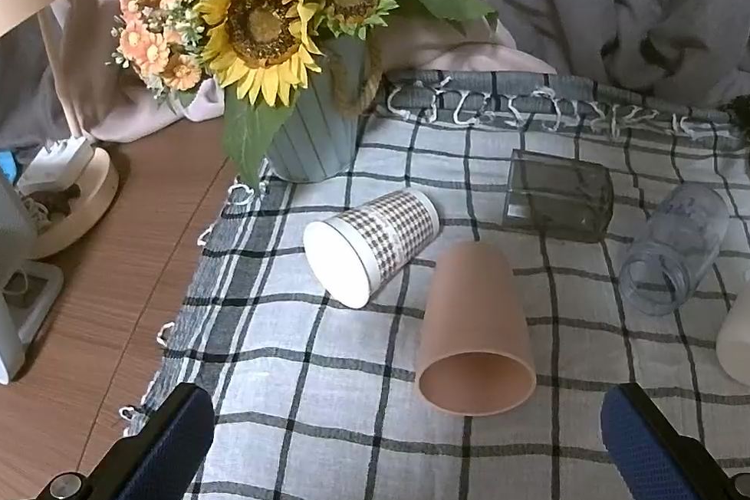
If you edit the photo so the pink cup located at <475, 331> and the sunflower vase located at <310, 132> trade places, would the sunflower vase located at <310, 132> then be on the right or left of the pink cup located at <475, 331>? Answer in JSON. Answer: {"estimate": "right"}
If this photo were mirrored left-to-right, would the sunflower vase located at <310, 132> then appear to the left of the pink cup located at <475, 331>? Answer in JSON. Answer: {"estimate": "no"}
Would the sunflower vase located at <310, 132> have a smaller row number than the houndstooth paper cup located at <371, 243> in an image array where row 0 is the top? Answer in JSON. Answer: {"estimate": "yes"}
